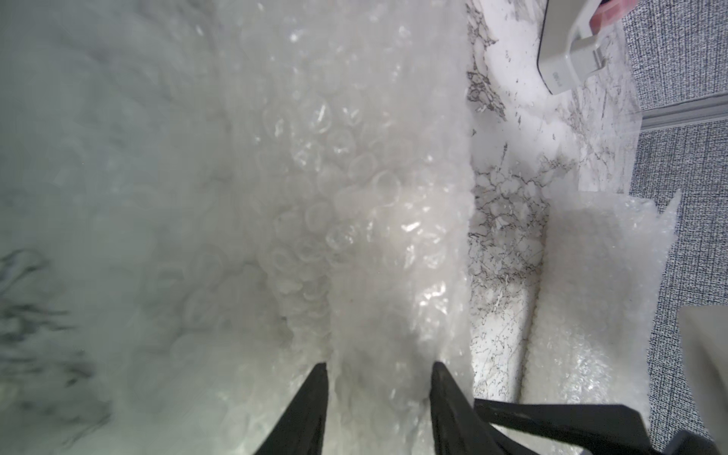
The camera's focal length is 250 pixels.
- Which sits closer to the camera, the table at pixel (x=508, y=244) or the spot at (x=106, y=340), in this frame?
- The spot at (x=106, y=340), by the look of it.
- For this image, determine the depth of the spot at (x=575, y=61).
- Close to 229 mm.
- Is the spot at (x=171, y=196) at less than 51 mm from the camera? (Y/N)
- N
